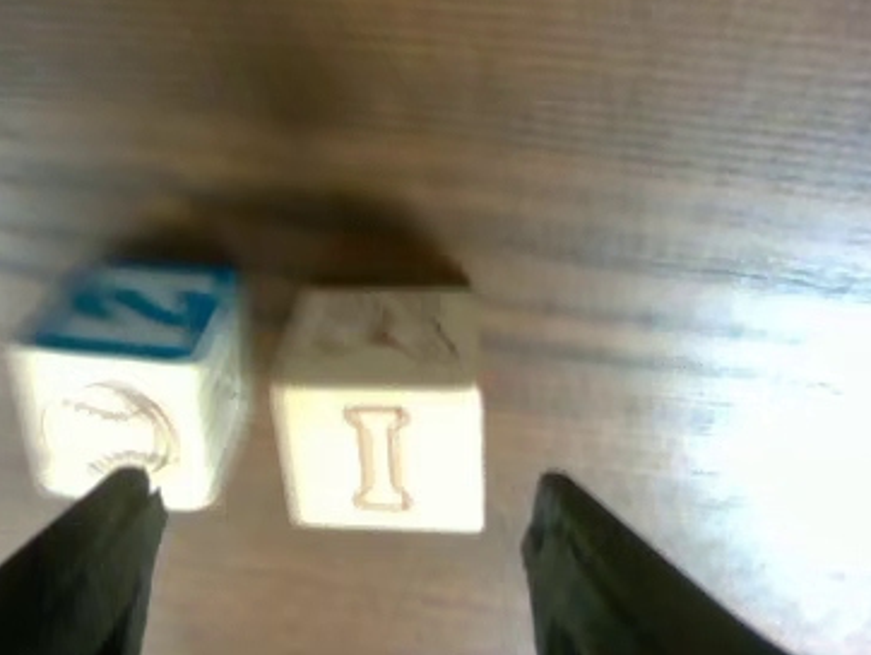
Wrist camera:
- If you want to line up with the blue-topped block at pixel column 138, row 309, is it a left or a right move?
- Left
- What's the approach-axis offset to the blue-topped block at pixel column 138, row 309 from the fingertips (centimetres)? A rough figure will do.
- Roughly 4 centimetres
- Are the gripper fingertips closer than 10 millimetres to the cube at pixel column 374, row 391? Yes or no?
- No
